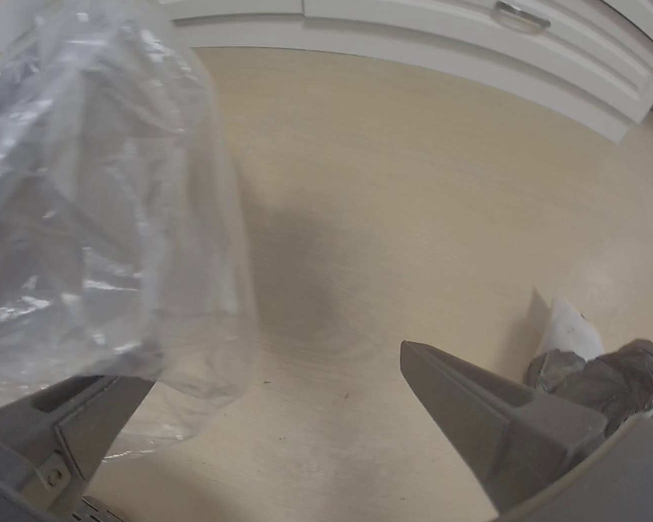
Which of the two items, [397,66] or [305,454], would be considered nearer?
[305,454]

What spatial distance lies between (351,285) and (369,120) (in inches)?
10.25

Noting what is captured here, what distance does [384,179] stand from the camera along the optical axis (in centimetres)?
32.6

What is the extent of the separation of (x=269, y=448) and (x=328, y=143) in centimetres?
36.6

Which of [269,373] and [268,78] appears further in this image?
[268,78]

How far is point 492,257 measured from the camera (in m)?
0.29

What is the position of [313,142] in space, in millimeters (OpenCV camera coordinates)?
(-14, -167, 345)

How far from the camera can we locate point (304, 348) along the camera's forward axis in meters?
0.25

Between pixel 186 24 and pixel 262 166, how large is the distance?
0.49 m

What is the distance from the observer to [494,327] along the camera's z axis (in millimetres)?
264

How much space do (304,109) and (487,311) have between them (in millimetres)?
376

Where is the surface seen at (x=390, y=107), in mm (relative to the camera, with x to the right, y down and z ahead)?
(115, -247, 384)

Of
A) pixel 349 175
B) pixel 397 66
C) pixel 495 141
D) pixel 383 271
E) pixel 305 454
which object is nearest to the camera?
pixel 305 454

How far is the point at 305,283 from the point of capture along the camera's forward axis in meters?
0.27

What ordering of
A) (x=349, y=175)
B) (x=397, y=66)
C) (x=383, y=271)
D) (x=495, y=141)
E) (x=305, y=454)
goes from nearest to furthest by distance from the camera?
(x=305, y=454), (x=383, y=271), (x=349, y=175), (x=495, y=141), (x=397, y=66)

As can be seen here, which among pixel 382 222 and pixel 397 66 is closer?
pixel 382 222

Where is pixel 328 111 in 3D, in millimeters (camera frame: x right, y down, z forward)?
(11, -235, 372)

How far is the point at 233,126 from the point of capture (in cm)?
35.2

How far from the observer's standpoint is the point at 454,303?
0.27 m

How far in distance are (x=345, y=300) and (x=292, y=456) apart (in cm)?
15.6

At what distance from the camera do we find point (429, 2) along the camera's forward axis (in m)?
0.31

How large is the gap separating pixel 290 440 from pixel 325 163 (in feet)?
1.03

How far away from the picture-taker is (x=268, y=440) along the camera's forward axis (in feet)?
0.70
